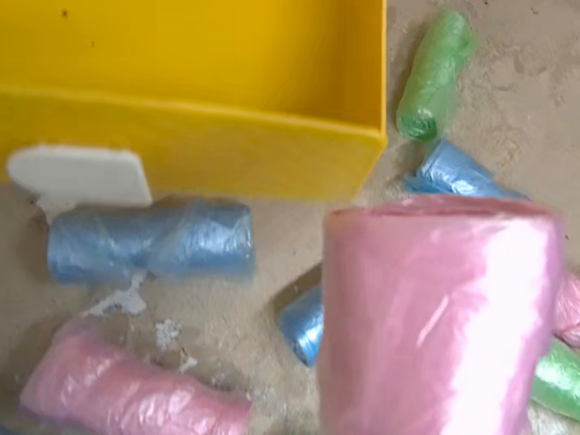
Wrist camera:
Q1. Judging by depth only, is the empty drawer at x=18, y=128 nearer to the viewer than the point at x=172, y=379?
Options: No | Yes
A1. Yes

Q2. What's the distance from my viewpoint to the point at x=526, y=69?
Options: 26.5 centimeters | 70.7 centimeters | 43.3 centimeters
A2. 43.3 centimeters

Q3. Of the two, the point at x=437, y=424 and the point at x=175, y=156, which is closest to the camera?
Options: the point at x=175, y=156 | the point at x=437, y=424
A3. the point at x=437, y=424

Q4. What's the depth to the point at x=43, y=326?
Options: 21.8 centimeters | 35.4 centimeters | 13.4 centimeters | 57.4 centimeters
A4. 35.4 centimeters

